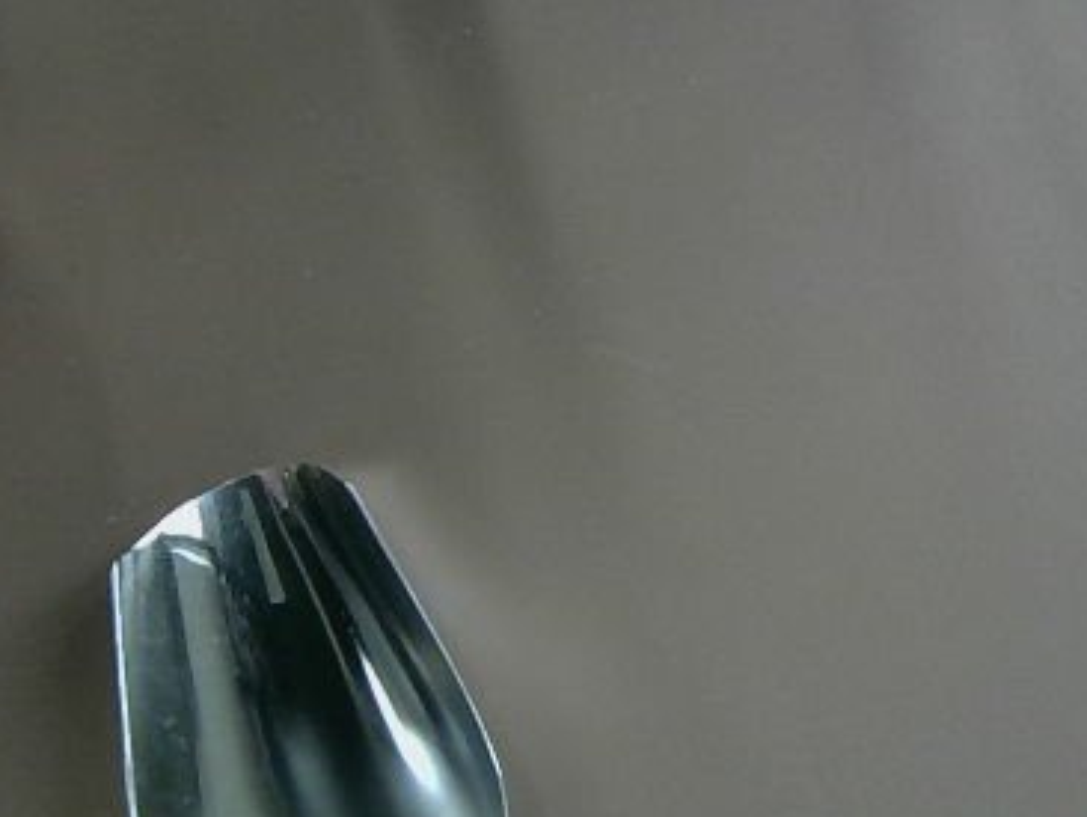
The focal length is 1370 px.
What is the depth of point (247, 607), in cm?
37.2
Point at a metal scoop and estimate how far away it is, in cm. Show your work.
Pixel: (313, 773)
Endpoints: (125, 778), (488, 740)
Apparent size = √((488 − 125)² + (778 − 740)²) = 365 px
True size ≈ 9.6 cm
Depth = focal length × true size / apparent size = 1370 × 9.6 / 365 = 36.0 cm
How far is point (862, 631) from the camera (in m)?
0.390
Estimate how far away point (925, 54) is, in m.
0.396
